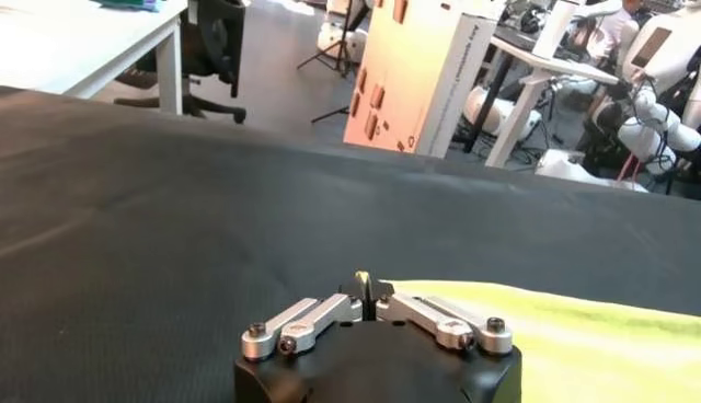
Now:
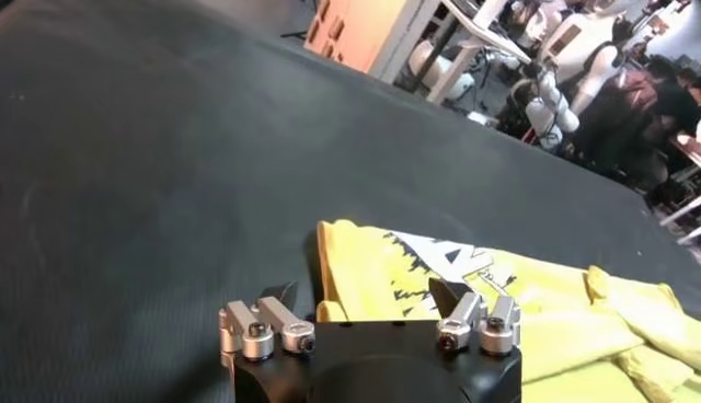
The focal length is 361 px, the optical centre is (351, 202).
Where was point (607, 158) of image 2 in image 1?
out of view
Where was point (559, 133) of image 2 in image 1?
[672, 154]
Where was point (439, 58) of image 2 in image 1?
[497, 101]
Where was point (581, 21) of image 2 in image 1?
[666, 22]
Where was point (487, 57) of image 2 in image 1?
[554, 88]
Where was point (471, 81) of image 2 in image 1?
[538, 116]
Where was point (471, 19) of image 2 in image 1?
[530, 51]
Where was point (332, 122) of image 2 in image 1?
[357, 262]
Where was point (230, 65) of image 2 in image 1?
[179, 199]
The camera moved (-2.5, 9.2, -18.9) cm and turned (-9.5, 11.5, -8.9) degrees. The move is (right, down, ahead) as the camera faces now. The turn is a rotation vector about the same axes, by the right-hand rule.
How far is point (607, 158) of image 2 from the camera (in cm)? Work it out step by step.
In image 1: out of view, so can't triangulate
Estimated depth: about 299.6 cm
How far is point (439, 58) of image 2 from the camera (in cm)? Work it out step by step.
In image 1: (497, 101)
Lens distortion: small
Without the rotation = (497, 101) rotated by (9.5, -11.5, 8.9) degrees = (442, 60)
Parallax in x = 442 - 439 = 3 px, too small to triangulate
Estimated depth: about 284.6 cm
